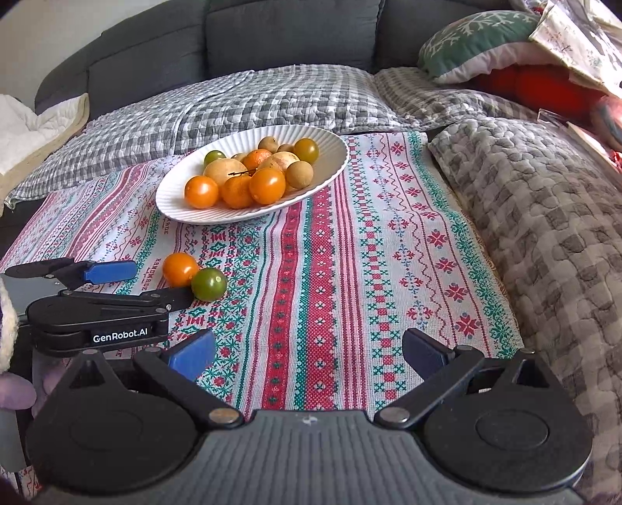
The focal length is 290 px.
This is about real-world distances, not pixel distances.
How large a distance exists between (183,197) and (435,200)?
263mm

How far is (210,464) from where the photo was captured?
0.040m

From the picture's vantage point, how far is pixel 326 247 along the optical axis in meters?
0.237

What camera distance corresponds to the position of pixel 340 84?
482mm

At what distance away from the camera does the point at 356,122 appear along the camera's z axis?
1.178 feet

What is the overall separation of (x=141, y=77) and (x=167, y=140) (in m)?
0.697

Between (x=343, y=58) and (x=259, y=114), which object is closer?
(x=259, y=114)

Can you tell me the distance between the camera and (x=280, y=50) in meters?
0.690

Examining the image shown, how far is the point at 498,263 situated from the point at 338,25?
803mm

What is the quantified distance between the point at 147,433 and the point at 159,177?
0.420 m

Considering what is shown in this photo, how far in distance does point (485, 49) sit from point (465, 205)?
31.1cm

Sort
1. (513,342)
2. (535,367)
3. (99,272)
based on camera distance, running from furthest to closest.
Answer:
(99,272) > (513,342) > (535,367)

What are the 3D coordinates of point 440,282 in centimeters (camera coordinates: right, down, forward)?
(9.7, 1.3, 19.7)

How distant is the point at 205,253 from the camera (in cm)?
25.6

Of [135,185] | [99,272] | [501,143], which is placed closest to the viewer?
[99,272]

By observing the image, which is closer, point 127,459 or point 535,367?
point 127,459

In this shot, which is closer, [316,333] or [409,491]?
[409,491]

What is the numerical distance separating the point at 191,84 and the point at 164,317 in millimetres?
955

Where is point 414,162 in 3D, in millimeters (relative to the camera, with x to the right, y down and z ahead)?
(131, -125, 324)

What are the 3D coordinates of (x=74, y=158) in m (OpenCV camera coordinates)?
(-0.526, -0.237, 0.460)

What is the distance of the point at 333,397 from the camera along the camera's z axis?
154mm

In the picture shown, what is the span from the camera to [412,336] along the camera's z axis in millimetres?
117

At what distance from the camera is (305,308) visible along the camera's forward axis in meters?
0.197
